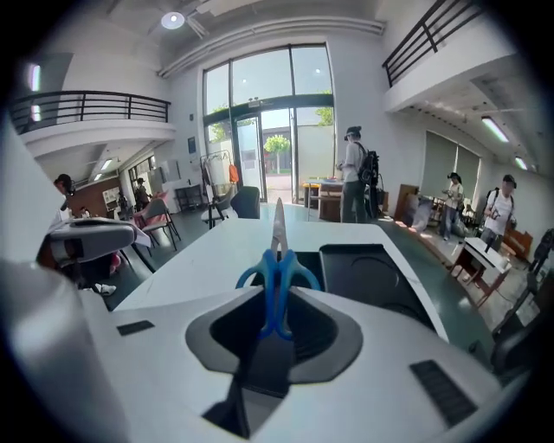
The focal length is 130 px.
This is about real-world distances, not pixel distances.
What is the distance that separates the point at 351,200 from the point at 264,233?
5.341 feet

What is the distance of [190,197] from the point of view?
12.416 feet

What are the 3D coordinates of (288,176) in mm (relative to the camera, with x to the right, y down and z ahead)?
(248, -1270, 3429)

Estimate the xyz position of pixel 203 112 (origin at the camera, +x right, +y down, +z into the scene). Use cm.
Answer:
(-224.2, -331.4, 285.0)

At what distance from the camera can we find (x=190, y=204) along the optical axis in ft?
12.804

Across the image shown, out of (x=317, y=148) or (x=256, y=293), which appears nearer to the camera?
(x=256, y=293)

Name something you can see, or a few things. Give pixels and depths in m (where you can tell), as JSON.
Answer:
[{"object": "scissors", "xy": [278, 278]}, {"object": "container", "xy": [364, 272], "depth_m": 0.205}]

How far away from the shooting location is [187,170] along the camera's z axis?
3443 millimetres

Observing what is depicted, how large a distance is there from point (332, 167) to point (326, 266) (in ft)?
11.060

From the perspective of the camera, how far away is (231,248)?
42.3 centimetres

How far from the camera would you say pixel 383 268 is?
0.206 meters

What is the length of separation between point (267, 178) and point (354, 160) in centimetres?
252.5

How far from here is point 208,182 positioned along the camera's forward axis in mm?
3518

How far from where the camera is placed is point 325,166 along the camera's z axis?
303.2 centimetres

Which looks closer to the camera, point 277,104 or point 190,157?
point 277,104

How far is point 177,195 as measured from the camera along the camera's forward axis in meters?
3.684

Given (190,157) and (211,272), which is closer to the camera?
(211,272)

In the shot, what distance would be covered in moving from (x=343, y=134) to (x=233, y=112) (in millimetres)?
2886
